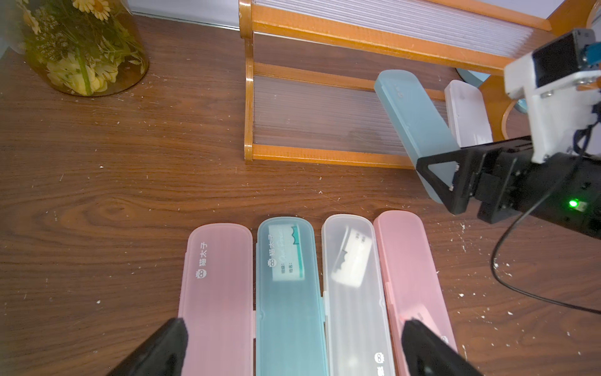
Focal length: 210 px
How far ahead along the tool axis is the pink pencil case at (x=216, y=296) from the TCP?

Approx. 10.0 cm.

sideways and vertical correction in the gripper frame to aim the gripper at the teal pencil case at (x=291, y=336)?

1.0 cm to the left and 13.4 cm down.

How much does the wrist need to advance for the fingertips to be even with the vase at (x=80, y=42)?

Approx. 26.1 cm.

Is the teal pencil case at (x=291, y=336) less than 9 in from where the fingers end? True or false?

True.

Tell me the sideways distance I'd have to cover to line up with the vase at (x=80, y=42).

27.6 cm to the left.

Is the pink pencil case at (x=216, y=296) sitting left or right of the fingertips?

Left.

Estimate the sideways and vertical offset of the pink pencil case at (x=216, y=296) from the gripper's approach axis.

9.2 cm to the left and 9.9 cm down.

